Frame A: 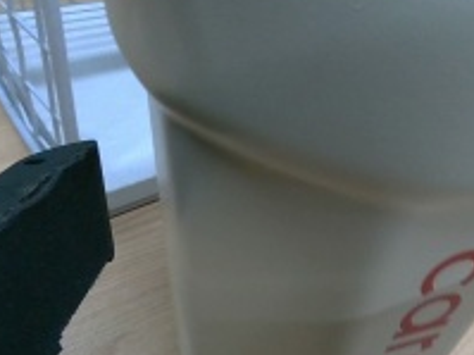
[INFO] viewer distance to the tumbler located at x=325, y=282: 3.1 in
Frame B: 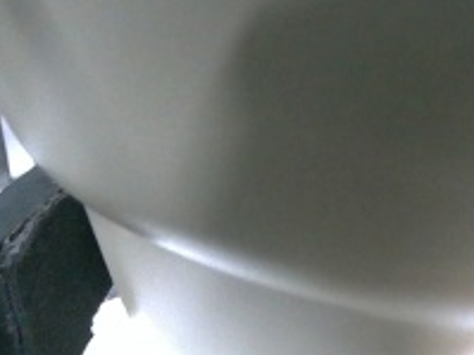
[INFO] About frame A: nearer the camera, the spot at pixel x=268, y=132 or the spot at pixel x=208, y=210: the spot at pixel x=268, y=132
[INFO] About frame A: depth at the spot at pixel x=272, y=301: 3.4 in
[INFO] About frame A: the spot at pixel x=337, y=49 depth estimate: 2.0 in
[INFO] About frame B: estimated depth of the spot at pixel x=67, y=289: 3.4 in
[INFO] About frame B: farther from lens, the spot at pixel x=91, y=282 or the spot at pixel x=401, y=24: the spot at pixel x=91, y=282
